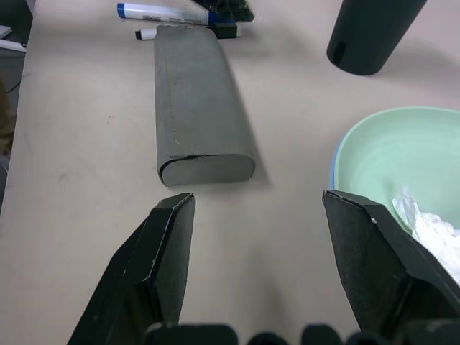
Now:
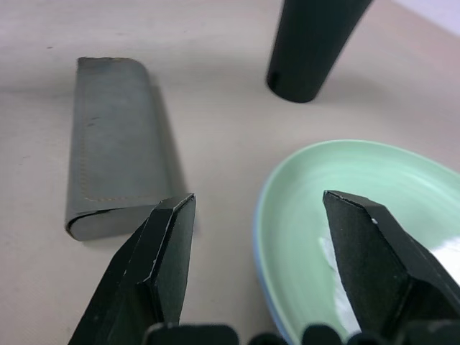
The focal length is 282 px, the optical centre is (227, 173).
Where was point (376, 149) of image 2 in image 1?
[448, 121]
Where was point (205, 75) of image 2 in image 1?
[270, 46]
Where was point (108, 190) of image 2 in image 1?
[195, 139]
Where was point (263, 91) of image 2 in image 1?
[326, 64]
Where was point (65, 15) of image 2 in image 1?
out of view
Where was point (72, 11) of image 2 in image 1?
out of view
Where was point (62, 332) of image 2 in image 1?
hidden
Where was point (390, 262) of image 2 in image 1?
on the gripper
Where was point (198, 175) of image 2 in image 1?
[267, 136]
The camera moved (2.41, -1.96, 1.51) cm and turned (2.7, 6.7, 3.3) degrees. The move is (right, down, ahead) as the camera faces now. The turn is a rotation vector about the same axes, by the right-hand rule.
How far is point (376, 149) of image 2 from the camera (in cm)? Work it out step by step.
Match in image 1: (448, 121)
Lens distortion: small
Without the rotation = (448, 121) rotated by (-2.7, -6.7, -3.3) degrees = (395, 127)
Shift in y = 127 − 149 = -22 px
Pixels from centre = 127 − 173 = -46 px
Depth = (focal length × move down − pixels from centre × move ahead) ÷ shift = (282 × (-1.96) − (-46) × 1.51) ÷ (-22) = (-552.72 − (-69.46)) ÷ (-22) = -483.26 ÷ (-22) = 22.0 cm
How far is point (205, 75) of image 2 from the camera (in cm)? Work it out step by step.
Match in image 1: (270, 46)
Lens distortion: small
Without the rotation = (270, 46) rotated by (-2.7, -6.7, -3.3) degrees = (229, 62)
Shift in x = 229 − 205 = 24 px
Pixels from centre = 229 − 227 = 2 px
Depth = (focal length × move right − pixels from centre × move ahead) ÷ shift = (282 × 2.41 − 2 × 1.51) ÷ 24 = (679.62 − 3.02) ÷ 24 = 676.6 ÷ 24 = 28.2 cm
